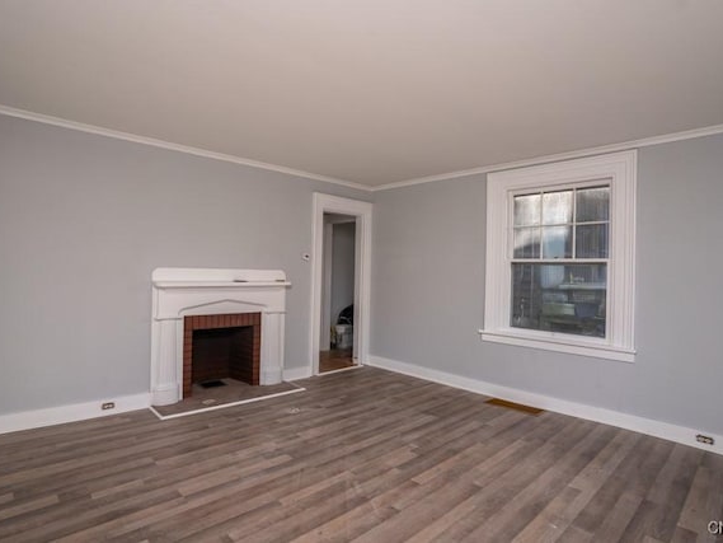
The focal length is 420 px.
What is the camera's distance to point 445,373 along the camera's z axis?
16.8 feet

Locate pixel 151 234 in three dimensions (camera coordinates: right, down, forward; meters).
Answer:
(-2.04, -0.36, 4.01)

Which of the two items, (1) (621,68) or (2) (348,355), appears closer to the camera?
(1) (621,68)

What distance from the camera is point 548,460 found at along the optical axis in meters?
3.14

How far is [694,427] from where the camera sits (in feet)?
11.4

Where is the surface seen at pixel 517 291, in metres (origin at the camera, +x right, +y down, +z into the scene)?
(1.73, 0.23, 4.70)

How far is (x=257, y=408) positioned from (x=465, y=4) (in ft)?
11.9

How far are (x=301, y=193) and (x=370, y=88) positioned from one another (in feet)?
8.37

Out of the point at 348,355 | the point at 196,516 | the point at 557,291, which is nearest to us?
the point at 196,516

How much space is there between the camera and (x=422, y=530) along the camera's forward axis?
7.34ft

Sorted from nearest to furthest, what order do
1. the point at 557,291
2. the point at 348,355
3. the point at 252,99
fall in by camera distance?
the point at 252,99
the point at 557,291
the point at 348,355

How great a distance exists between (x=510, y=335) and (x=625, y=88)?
2.62 m

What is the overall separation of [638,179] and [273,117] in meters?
3.21

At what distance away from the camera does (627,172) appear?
3.82 metres

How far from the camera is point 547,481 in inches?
111

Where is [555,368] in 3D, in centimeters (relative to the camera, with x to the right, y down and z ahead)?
(195, 97, 425)

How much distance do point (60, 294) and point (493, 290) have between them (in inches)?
167

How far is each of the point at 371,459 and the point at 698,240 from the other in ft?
10.3

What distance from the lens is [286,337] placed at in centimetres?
508

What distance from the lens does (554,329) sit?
14.4ft

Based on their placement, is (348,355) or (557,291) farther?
(348,355)

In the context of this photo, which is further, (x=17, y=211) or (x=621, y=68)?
(x=17, y=211)

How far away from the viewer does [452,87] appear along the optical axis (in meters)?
2.75
